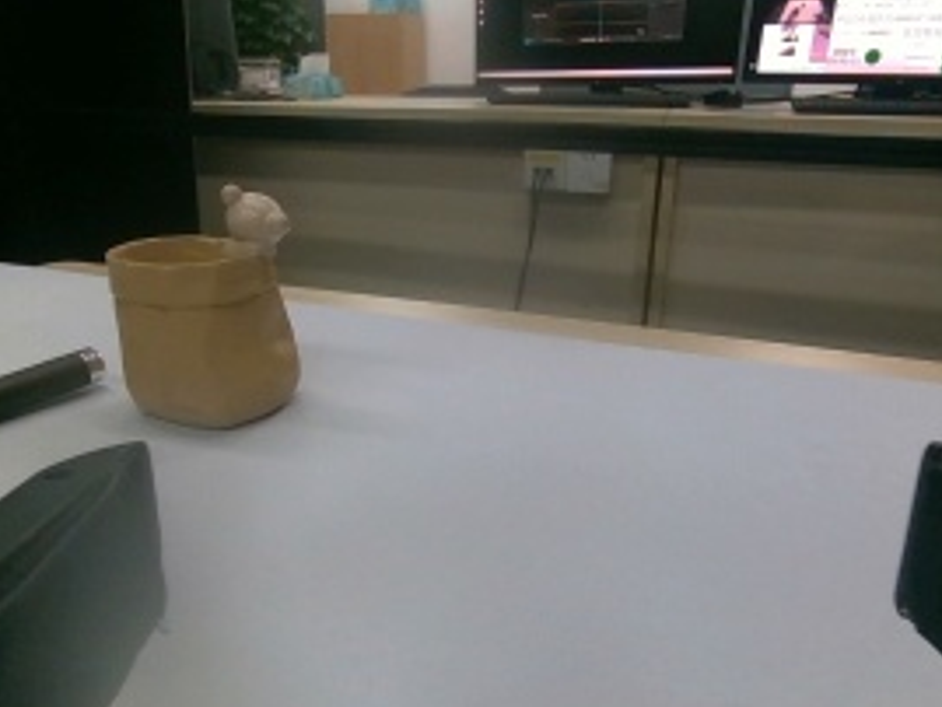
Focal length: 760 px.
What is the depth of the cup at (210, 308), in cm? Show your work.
Physical span ≈ 7.4 cm
Endpoints: (118, 316), (282, 303)
Span in the image = √((282 − 118)² + (316 − 303)²) = 165 px
Depth = focal length × physical span / span in the image = 760 × 7.4 / 165 = 34.1 cm
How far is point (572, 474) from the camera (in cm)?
31.7
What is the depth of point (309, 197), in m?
1.677
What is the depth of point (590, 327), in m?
0.556
